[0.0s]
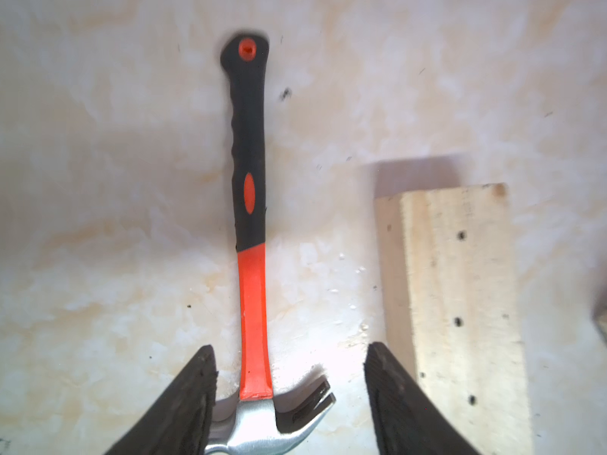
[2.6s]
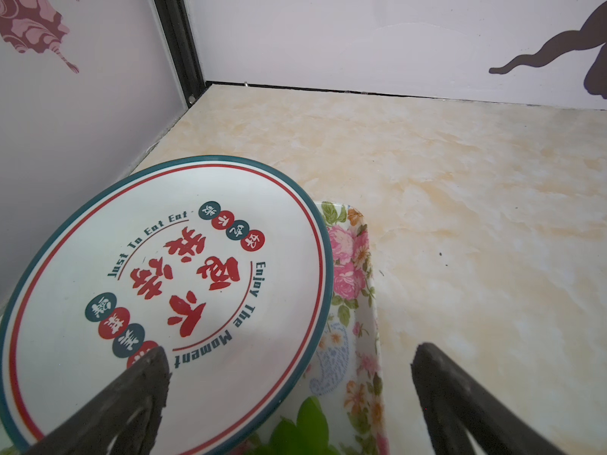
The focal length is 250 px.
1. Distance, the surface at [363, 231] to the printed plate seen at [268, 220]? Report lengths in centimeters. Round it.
approx. 7 centimeters
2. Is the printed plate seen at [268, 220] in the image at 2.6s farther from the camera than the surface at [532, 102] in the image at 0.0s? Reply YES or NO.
NO
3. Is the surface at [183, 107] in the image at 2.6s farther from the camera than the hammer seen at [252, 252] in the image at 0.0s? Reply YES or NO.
YES
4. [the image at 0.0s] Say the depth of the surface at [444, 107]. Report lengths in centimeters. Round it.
approx. 22 centimeters
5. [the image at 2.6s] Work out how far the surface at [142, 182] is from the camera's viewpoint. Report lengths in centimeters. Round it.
approx. 20 centimeters
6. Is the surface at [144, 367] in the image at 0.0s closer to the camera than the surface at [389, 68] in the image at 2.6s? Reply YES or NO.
YES
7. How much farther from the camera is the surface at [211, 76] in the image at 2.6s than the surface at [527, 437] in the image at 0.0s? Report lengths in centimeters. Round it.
25 centimeters
